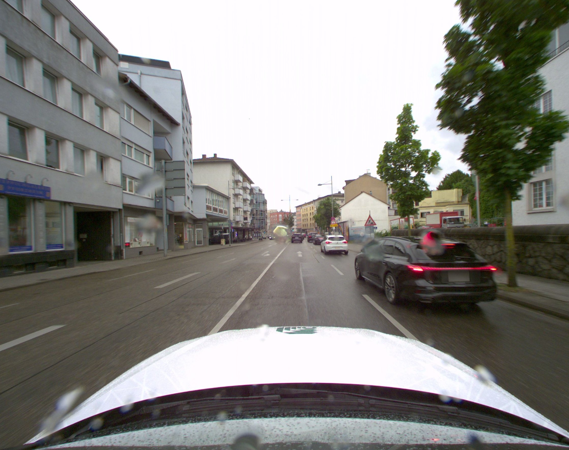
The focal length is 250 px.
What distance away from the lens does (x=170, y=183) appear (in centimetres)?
2063

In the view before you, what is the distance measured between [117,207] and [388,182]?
58.1 feet

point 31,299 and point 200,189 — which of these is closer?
point 31,299

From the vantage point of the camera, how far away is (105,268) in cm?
1448

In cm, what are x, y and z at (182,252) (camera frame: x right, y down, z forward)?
(-1023, 279, 2517)

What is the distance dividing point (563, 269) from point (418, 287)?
5.55 meters

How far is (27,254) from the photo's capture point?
39.1 feet

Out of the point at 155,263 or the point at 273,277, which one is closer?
the point at 273,277

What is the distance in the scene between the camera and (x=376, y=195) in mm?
61103

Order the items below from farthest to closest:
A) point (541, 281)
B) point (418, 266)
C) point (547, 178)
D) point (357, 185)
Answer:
point (357, 185) → point (547, 178) → point (541, 281) → point (418, 266)

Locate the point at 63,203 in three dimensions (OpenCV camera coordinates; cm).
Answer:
(-1216, -115, 1408)

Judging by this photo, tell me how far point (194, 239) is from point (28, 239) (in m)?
22.8

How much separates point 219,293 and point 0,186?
11.7m

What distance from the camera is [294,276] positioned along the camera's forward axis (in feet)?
28.9

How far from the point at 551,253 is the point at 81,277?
1764cm

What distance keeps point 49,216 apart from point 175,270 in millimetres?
8446

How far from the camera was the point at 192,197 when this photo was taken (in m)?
35.1

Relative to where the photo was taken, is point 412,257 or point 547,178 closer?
point 412,257

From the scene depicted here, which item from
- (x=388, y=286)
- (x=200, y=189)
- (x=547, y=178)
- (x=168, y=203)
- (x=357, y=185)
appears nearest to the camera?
(x=388, y=286)

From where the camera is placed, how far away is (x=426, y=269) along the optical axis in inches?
171

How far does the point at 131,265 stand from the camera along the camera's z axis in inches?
631

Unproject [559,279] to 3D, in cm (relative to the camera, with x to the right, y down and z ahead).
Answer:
(753, 147, 640)

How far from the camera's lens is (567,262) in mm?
6258
